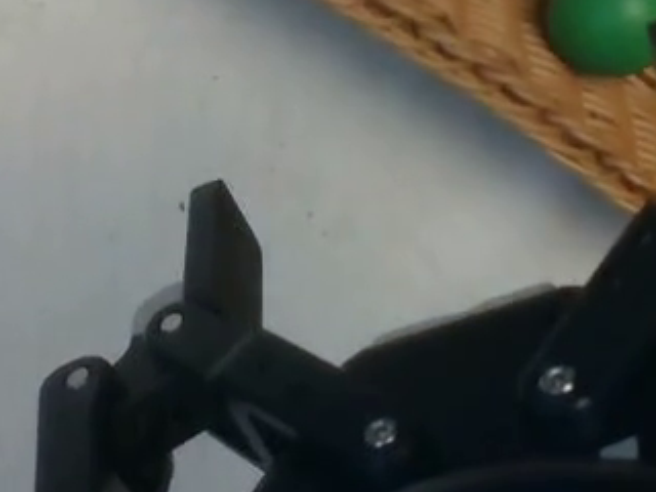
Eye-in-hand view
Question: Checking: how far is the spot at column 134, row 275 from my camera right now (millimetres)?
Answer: The spot at column 134, row 275 sits about 459 mm away.

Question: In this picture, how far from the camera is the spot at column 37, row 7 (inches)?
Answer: The spot at column 37, row 7 sits about 16.5 in away.

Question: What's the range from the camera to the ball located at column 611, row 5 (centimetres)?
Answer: Approximately 40.0 cm.

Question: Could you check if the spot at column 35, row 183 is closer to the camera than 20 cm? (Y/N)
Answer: N.

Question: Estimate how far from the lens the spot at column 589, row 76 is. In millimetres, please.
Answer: The camera is 423 mm from the spot at column 589, row 76.

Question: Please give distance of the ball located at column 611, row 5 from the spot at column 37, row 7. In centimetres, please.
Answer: 18.7 cm

